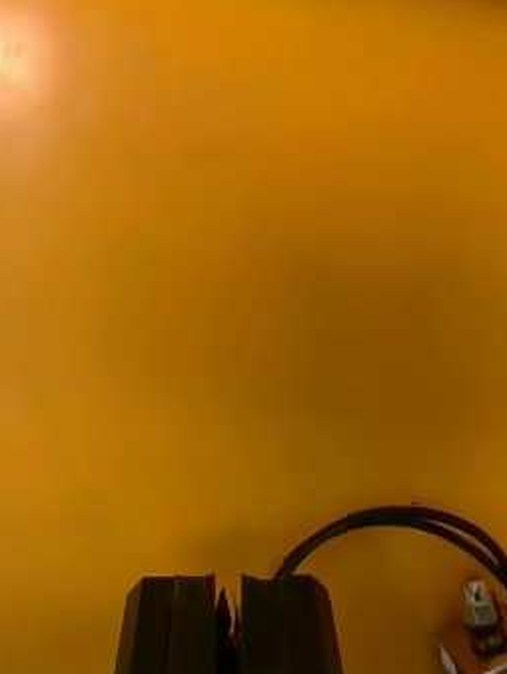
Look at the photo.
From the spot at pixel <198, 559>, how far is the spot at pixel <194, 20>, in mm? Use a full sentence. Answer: The distance from the spot at pixel <198, 559> to the spot at pixel <194, 20> is 85 millimeters.
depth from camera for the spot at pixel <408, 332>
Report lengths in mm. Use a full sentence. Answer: The spot at pixel <408, 332> appears at a camera distance of 130 millimeters.
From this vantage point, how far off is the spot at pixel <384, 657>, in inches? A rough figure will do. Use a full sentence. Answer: The spot at pixel <384, 657> lies at roughly 5 inches from the camera.
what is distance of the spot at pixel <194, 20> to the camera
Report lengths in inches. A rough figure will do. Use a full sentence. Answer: In this image, the depth of the spot at pixel <194, 20> is roughly 5 inches.
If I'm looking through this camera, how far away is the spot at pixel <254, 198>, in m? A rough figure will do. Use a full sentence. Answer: In this image, the depth of the spot at pixel <254, 198> is roughly 0.12 meters.
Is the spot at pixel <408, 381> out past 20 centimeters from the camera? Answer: no
